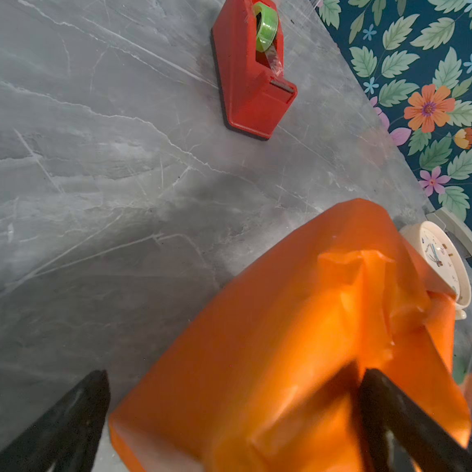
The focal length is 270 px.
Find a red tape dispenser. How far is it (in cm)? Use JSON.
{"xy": [256, 91], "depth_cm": 27.5}
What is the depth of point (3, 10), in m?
0.22
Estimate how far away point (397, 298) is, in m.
0.11
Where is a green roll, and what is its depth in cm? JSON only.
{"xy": [266, 16], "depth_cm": 29.4}
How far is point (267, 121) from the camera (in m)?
0.31
